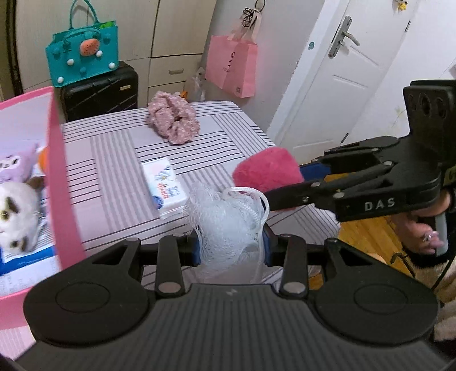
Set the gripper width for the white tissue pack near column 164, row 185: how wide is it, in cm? 4.3 cm.
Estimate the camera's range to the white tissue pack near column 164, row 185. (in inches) 10.7 in.
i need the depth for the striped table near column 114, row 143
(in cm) 32.1 cm.
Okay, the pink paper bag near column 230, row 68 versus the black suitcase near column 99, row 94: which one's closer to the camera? The black suitcase.
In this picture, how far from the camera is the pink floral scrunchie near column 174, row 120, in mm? 367 mm.
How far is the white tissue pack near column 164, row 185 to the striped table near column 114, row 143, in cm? 13.8 cm.
